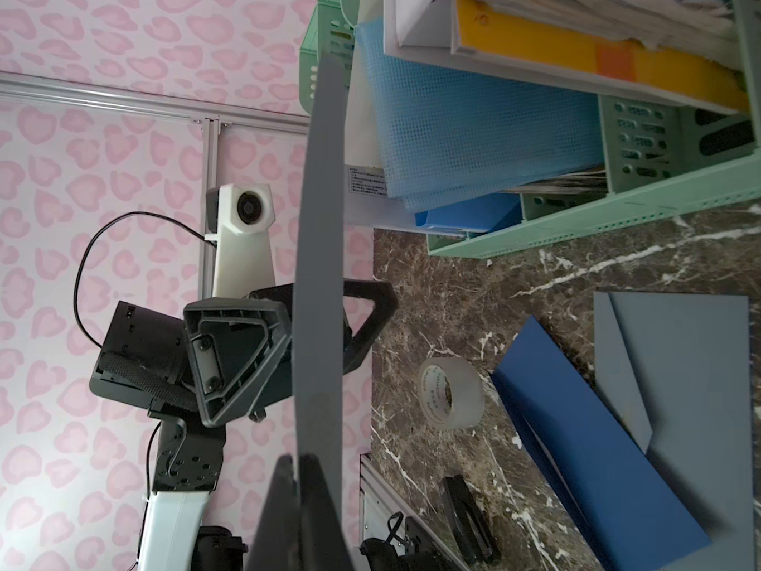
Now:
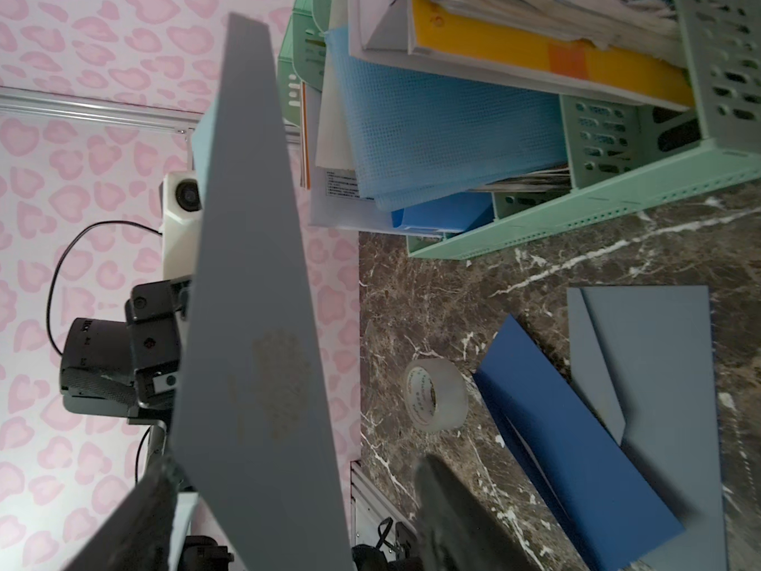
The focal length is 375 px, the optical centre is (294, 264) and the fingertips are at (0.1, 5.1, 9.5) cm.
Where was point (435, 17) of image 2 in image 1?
[480, 15]
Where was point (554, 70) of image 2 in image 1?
[600, 72]
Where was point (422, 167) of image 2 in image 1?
[452, 168]
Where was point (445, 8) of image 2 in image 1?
[491, 6]
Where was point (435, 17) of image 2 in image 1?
[479, 15]
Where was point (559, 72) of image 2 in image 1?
[605, 74]
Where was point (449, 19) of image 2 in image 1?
[494, 18]
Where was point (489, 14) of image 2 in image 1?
[537, 12]
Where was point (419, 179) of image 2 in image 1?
[449, 179]
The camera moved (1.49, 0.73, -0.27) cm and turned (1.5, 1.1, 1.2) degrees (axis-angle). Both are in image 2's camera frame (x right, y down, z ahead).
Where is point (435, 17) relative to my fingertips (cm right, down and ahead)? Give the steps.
Same point in image 1: (480, 15)
Lens distortion: small
With the camera's turn undone = (480, 15) rotated by (-1.5, -1.1, -1.2) degrees = (463, 27)
Disparity in x = 463 − 435 = 28 px
Pixels from centre = 463 − 294 = 169 px
Depth = (focal length × move right − pixels from centre × move ahead) / disparity = (375 × 1.49 − 169 × (-0.27)) / 28 = (558.75 − (-45.63)) / 28 = 604.38 / 28 = 21.6 cm
Right of the camera ≈ 8.1 cm
Down from the camera ≈ -13.3 cm
From the fingertips = (right, down, depth) − fingertips = (8.1, -13.3, 21.6) − (0.1, 5.1, 9.5) = (8.0, -18.4, 12.1) cm
Between the fingers? no
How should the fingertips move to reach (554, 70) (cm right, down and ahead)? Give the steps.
Same point in image 1: (600, 72)
Lens distortion: small
With the camera's turn undone = (600, 72) rotated by (-1.5, -1.1, -1.2) degrees = (581, 81)
Disparity in x = 581 − 554 = 27 px
Pixels from centre = 581 − 294 = 287 px
Depth = (focal length × move right − pixels from centre × move ahead) / disparity = (375 × 1.49 − 287 × (-0.27)) / 27 = (558.75 − (-77.49)) / 27 = 636.24 / 27 = 23.6 cm
Right of the camera ≈ 16.4 cm
Down from the camera ≈ -11.4 cm
From the fingertips = (right, down, depth) − fingertips = (16.4, -11.4, 23.6) − (0.1, 5.1, 9.5) = (16.3, -16.5, 14.1) cm
Between the fingers? no
